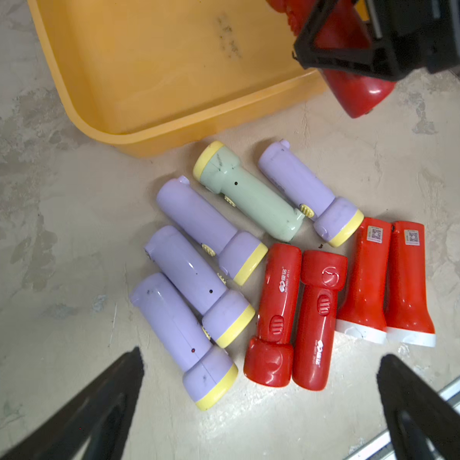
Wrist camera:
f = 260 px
- How far should you strafe to line up with the lilac flashlight at <336, 216>? Measure in centimetres.
= 7.2 to the right
- How much more must the gripper move forward for its fingers to be level with the red flashlight at <324, 265>? Measure in centimetres.
= 13.8
- Is the red flashlight at <324, 265> to your left, gripper-wise? (yes/no)
= No
- Relative to my fingertips, how far to the side is the yellow tray at <165, 72>? Measure in centimetres.
= 11.5 to the left
